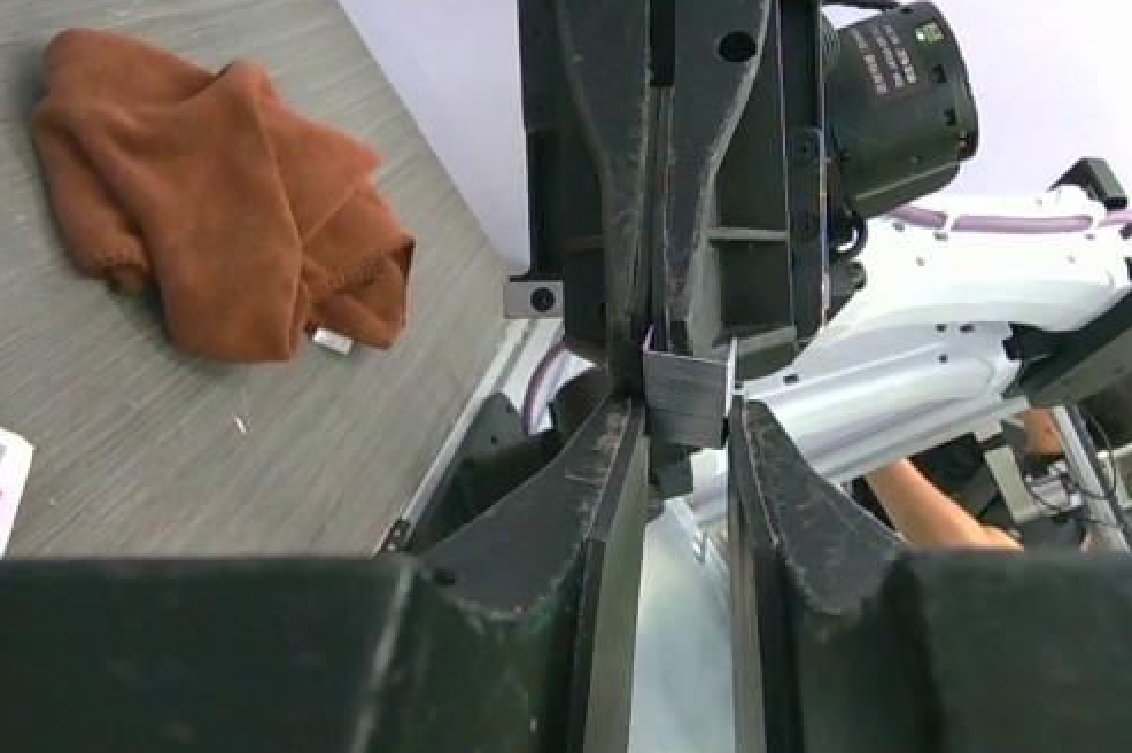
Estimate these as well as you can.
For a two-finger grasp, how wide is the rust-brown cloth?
Roughly 0.177 m.

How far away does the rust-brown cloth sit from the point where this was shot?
Roughly 0.396 m.

